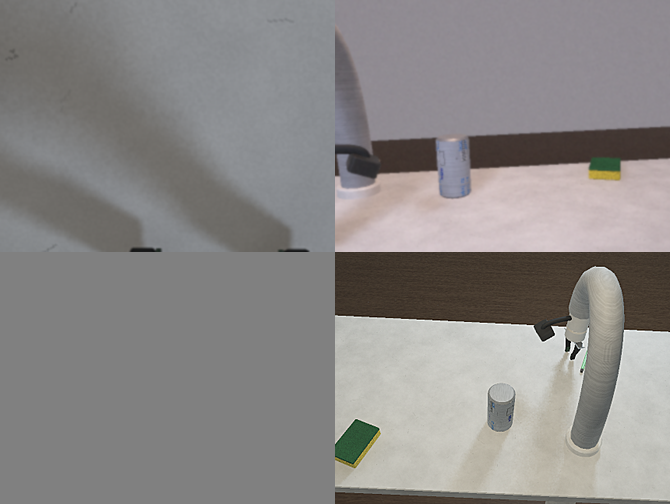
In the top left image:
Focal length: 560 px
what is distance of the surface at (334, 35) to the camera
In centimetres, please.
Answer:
About 11.4 cm from the camera.
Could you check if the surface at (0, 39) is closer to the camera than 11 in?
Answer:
yes
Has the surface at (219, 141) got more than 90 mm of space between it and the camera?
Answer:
yes
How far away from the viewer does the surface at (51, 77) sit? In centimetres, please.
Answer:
It's 12.6 cm away.
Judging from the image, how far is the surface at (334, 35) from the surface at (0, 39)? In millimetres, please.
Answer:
Roughly 71 mm.
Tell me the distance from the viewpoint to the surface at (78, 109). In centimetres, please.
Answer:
That's 12.8 cm.
